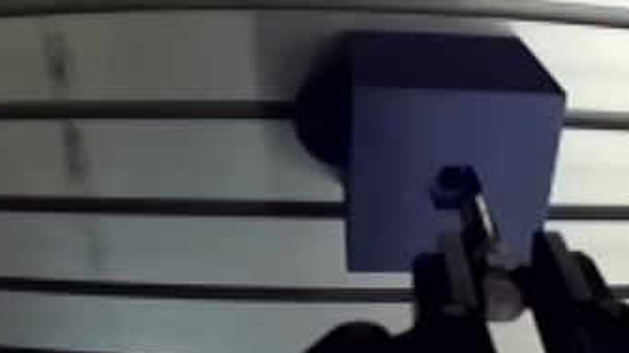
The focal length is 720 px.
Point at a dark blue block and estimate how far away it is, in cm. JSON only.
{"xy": [459, 102], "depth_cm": 24.3}
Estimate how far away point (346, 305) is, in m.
0.369
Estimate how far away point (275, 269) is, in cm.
35.6
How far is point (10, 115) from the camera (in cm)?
31.1
